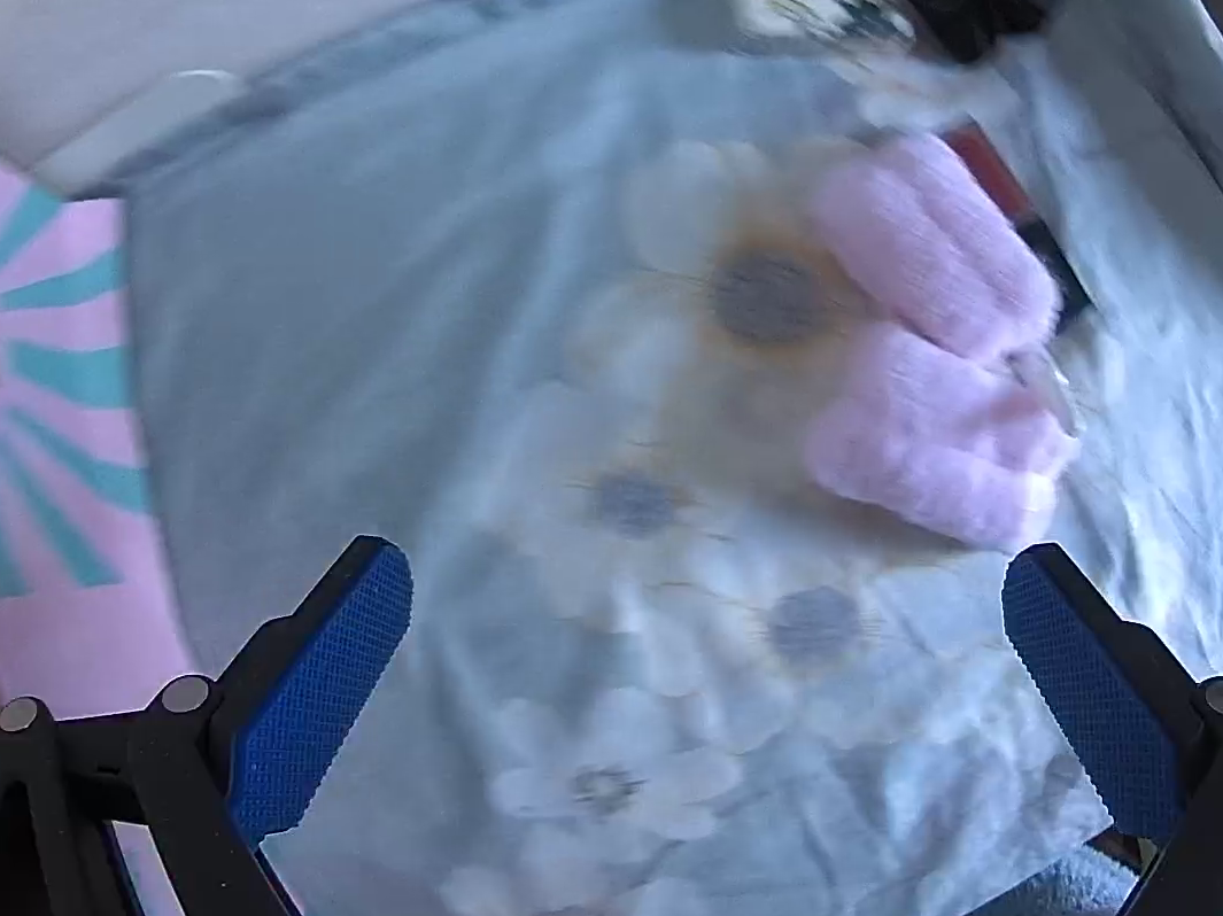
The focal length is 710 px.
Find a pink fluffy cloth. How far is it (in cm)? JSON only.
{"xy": [928, 436], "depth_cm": 20.4}
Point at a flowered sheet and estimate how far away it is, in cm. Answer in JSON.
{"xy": [488, 292], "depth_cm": 23.9}
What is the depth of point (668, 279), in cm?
24.7
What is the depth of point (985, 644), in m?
0.228
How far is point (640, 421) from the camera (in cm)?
23.6
